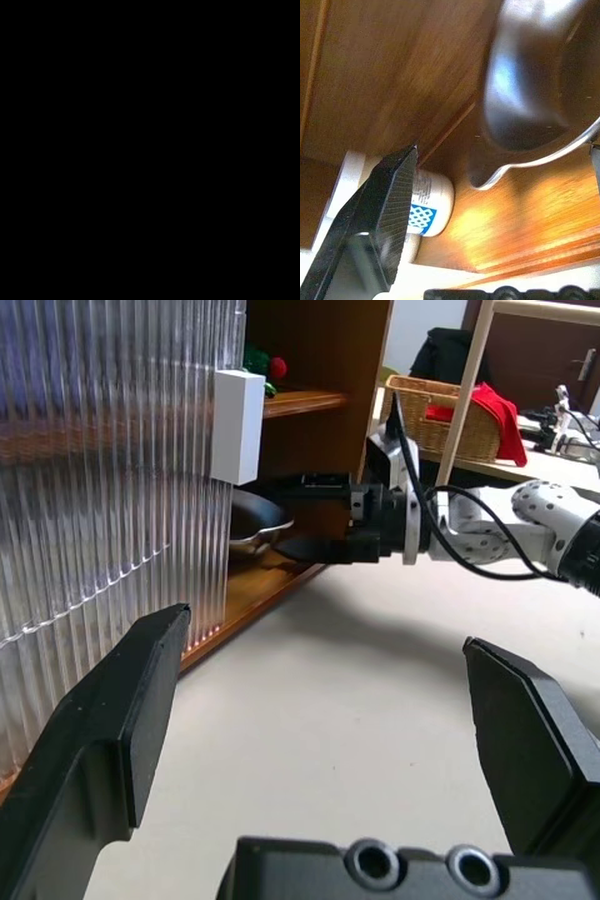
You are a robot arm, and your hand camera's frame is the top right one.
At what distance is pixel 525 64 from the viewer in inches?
7.41

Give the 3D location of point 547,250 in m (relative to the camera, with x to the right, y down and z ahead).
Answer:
(0.048, 0.049, 0.148)

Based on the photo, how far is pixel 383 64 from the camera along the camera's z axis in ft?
0.91

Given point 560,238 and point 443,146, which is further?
point 443,146

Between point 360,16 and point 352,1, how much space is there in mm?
12

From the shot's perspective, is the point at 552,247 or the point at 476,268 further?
the point at 476,268

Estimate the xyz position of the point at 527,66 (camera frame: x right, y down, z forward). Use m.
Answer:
(0.048, -0.052, 0.187)

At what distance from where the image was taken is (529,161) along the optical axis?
0.463 feet

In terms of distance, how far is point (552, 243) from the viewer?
14.6 centimetres

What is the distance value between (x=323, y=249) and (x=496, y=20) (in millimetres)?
177

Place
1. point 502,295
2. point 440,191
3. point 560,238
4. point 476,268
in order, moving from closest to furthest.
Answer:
1. point 502,295
2. point 560,238
3. point 476,268
4. point 440,191

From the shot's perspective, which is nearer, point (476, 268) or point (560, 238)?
point (560, 238)

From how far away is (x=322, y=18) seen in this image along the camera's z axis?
24.4 cm

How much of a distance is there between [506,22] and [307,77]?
195mm

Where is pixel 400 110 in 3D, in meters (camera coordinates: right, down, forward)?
(-0.052, -0.042, 0.331)

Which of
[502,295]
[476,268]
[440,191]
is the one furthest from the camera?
[440,191]

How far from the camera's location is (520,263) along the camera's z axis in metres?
0.16

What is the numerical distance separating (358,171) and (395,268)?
18.5cm

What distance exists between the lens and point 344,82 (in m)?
0.30

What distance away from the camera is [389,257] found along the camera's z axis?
0.08 meters

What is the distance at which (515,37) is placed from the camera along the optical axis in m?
0.19

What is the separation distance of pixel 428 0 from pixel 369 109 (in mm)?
148

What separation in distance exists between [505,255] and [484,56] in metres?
0.13
